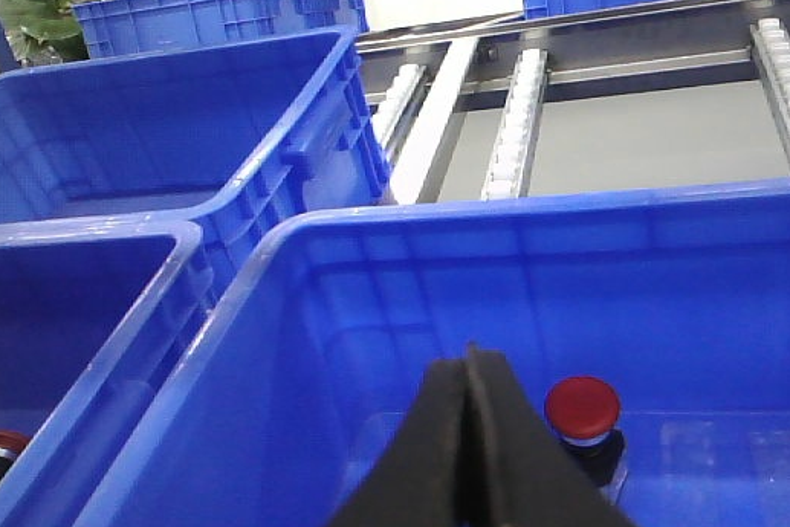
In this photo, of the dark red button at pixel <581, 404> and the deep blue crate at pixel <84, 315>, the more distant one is the deep blue crate.
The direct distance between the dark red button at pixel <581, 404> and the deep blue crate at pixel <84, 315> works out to 34.1 centimetres.
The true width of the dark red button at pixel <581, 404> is 3.9 centimetres.
